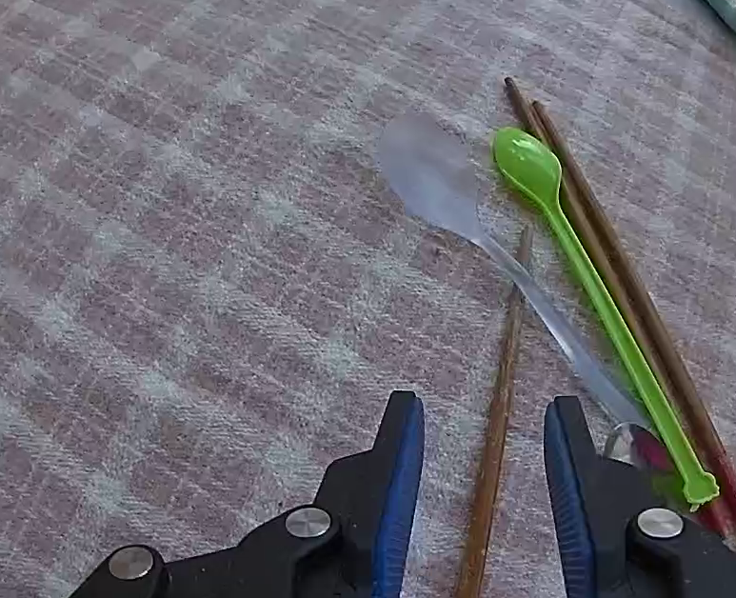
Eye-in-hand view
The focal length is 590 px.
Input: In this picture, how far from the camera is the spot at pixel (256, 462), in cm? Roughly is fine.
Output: 18 centimeters
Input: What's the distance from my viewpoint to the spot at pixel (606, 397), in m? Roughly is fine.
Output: 0.20 meters
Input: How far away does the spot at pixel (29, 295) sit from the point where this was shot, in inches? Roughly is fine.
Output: 8 inches
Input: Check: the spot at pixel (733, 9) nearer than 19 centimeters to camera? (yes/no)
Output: No
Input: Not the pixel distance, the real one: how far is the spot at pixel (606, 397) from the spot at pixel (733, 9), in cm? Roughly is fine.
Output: 28 centimeters
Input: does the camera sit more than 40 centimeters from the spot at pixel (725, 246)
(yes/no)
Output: No
